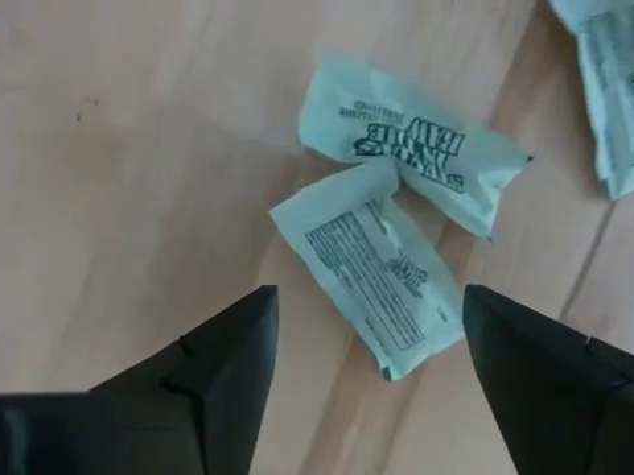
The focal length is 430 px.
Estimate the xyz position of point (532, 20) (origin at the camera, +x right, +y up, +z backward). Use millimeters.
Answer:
(60, 60, -114)

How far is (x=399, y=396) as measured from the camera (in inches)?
4.85

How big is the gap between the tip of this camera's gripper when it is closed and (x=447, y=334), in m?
0.02

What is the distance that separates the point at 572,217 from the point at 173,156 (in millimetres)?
113

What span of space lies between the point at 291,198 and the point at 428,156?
0.04 meters

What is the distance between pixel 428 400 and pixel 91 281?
9.9cm

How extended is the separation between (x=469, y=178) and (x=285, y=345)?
6.7cm

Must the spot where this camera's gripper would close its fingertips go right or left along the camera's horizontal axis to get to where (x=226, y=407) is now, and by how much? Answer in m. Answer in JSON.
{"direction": "left", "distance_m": 0.031}

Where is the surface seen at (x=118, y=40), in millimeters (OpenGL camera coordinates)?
(-51, 51, -112)

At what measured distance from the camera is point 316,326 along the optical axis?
12.1 cm

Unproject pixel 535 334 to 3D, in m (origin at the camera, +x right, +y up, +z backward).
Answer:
(0.040, -0.018, -0.077)

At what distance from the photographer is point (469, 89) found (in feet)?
0.38

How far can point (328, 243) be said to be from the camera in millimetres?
114

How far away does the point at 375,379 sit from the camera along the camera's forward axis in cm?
12.3

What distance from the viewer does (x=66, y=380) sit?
0.395ft

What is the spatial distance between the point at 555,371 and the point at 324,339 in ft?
0.21

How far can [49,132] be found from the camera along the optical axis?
0.374 feet

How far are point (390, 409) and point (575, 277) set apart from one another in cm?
6.6

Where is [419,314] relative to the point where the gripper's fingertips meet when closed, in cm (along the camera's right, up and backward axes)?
(1.1, -0.3, -0.6)

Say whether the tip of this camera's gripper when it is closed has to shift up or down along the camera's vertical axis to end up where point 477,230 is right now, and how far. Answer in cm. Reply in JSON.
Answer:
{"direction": "up", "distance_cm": 2.0}

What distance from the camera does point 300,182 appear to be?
0.384ft

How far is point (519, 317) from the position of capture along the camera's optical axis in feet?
0.28
